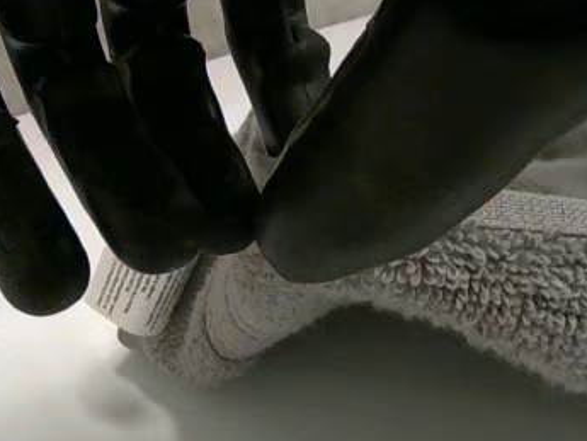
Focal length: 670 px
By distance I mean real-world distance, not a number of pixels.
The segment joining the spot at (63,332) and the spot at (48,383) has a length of 3.8 centimetres.
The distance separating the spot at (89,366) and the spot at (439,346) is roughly 15.7 centimetres.
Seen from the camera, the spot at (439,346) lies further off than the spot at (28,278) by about 17.9 centimetres.
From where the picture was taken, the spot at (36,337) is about 31.6 centimetres away.
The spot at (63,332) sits 31.9 centimetres from the camera.
